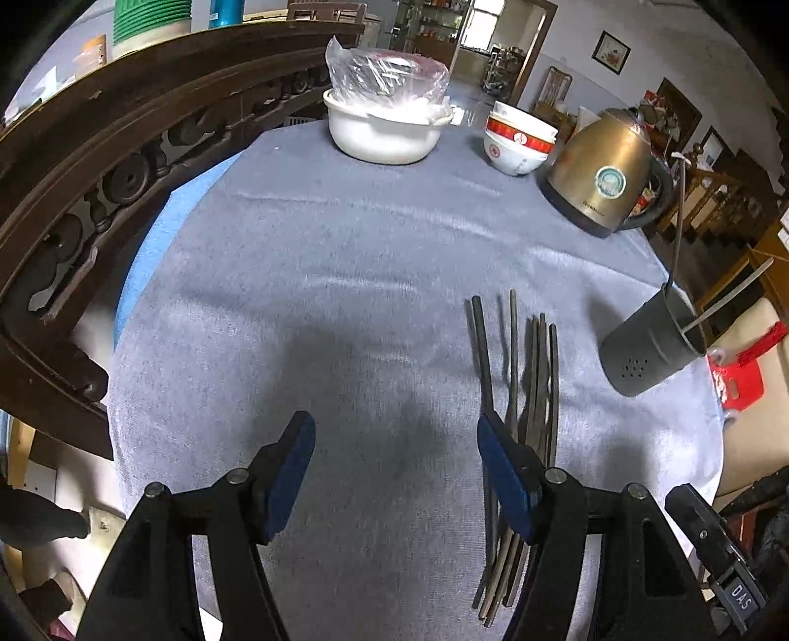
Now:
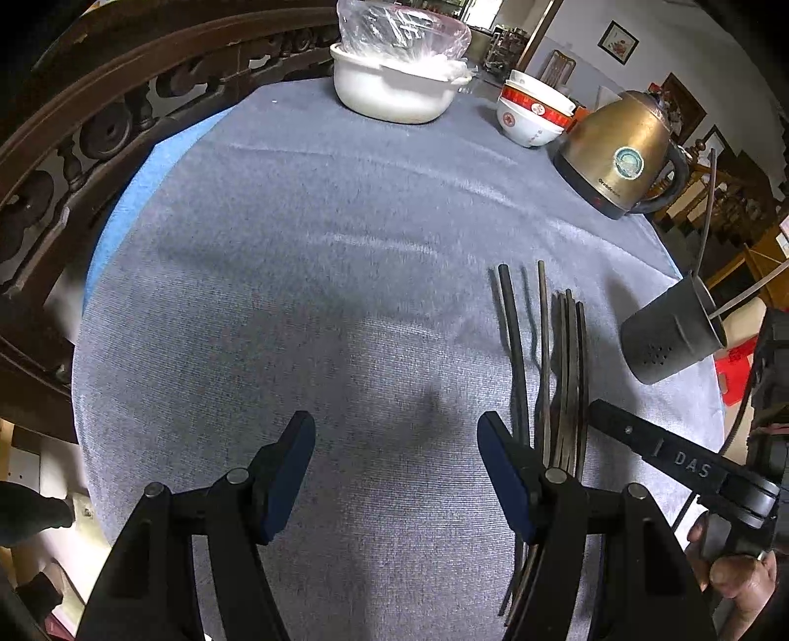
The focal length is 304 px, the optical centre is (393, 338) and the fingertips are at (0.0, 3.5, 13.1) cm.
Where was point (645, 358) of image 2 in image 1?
[622, 371]
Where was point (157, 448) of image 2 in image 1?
[182, 453]
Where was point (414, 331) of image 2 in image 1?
[393, 358]
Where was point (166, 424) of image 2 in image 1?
[191, 433]
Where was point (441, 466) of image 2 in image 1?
[416, 471]
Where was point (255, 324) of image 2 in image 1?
[263, 354]
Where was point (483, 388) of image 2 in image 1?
[454, 404]
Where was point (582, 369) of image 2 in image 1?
[553, 386]
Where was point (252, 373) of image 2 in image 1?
[262, 393]
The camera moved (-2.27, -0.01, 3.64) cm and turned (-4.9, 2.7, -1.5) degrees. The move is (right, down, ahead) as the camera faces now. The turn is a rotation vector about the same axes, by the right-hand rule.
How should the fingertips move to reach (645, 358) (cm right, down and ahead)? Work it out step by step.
In image 1: (622, 371)
Lens distortion: too large to triangulate
Depth ≈ 21.3 cm
Right of the camera ≈ 23.8 cm
Down from the camera ≈ 1.9 cm
From the fingertips = (right, down, depth) - fingertips = (23.8, 1.9, 21.3) - (0.0, 3.5, 13.1) = (23.8, -1.6, 8.2) cm
Between the fingers? no
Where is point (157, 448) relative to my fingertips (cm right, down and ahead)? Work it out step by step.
In image 1: (182, 453)
Lens distortion: significant, but it mostly cancels in the depth
Corrected for the turn = (182, 453) rotated by (4.9, -2.7, 1.5) degrees = (164, 422)
Disparity in y = 422 - 448 = -26 px
Pixels from centre = 422 - 338 = 84 px
Depth = (focal length · move down - pixels from centre · move ahead) / disparity = (304 · (-0.01) - 84 · 3.64) / (-26) = (-3.04 - 305.76) / (-26) = -308.8 / (-26) = 11.9 cm
Right of the camera ≈ -12.9 cm
Down from the camera ≈ 6.0 cm
From the fingertips = (right, down, depth) - fingertips = (-12.9, 6.0, 11.9) - (0.0, 3.5, 13.1) = (-12.9, 2.5, -1.2) cm
Between the fingers? no
